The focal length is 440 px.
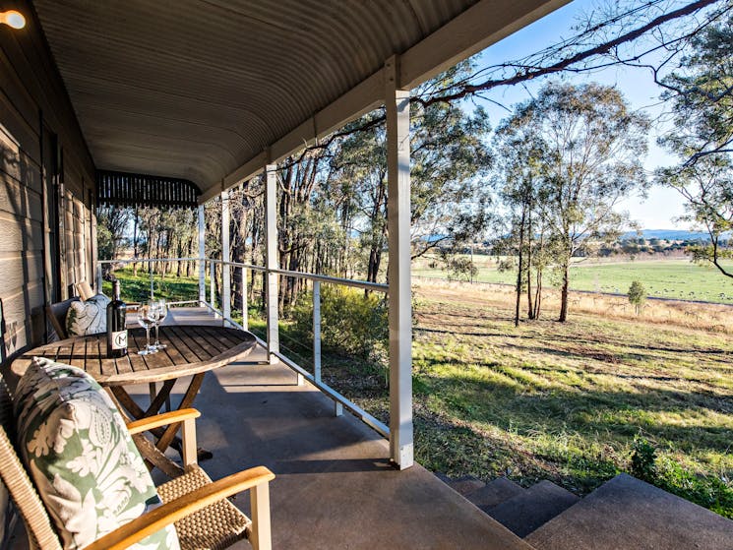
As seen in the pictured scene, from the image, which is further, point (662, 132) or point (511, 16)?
point (662, 132)

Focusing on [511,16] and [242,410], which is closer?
[511,16]

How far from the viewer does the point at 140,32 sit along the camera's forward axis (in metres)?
2.59

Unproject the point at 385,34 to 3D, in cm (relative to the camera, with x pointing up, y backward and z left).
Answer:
(125, -229, -10)

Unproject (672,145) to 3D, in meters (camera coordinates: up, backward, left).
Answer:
(2.88, -9.73, -6.79)

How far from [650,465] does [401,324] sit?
329 cm

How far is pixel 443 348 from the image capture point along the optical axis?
1356cm

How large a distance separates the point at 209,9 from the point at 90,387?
2.06 metres

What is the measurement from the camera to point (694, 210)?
1002 centimetres

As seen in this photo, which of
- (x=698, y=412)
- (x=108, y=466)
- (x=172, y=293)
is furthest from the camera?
(x=172, y=293)

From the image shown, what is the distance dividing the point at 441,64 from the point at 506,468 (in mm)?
4976

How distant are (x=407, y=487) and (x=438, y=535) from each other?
0.40 metres

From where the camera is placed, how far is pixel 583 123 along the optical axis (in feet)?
49.2

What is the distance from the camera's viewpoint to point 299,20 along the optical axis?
2.35 metres

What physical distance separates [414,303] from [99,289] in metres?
8.10

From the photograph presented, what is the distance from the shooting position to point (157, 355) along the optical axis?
6.72 feet

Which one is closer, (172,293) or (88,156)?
(88,156)

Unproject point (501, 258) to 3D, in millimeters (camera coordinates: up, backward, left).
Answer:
(544, -14273, -4383)

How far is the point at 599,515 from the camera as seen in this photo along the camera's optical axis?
7.08 ft

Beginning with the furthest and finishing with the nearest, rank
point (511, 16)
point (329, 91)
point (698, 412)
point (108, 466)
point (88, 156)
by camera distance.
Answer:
point (698, 412) → point (88, 156) → point (329, 91) → point (511, 16) → point (108, 466)

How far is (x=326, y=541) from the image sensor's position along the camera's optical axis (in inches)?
73.4

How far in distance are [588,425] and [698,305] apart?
735 centimetres

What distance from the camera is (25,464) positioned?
0.91 m
